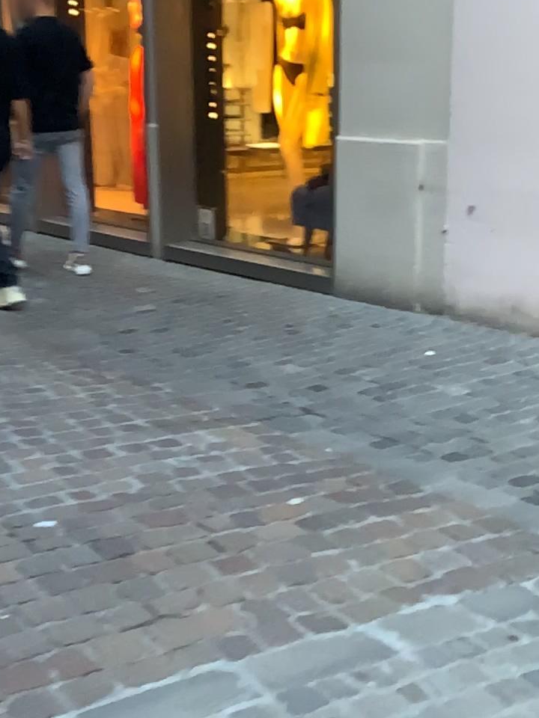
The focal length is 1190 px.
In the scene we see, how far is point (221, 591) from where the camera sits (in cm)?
280

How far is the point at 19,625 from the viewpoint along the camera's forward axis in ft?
8.66

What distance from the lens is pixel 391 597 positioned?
2.77 m

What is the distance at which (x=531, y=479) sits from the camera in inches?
141

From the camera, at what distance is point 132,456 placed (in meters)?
3.78

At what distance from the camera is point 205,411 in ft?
14.1

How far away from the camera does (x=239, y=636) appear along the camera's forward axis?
2574 mm

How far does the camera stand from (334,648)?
2515 millimetres
